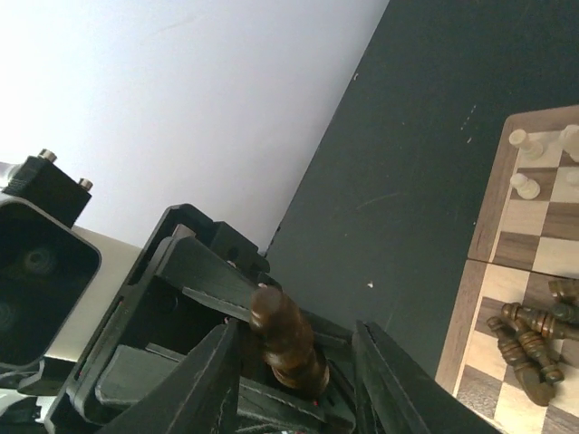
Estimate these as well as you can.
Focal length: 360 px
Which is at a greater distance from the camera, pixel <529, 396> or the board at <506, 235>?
The board at <506, 235>.
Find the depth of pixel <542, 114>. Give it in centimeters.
Around 31.1 cm.
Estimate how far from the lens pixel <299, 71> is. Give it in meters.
Around 0.646 m.
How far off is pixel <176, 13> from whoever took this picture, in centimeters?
Around 53.2 cm.
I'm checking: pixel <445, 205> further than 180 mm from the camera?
Yes.
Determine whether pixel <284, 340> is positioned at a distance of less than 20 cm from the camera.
Yes.
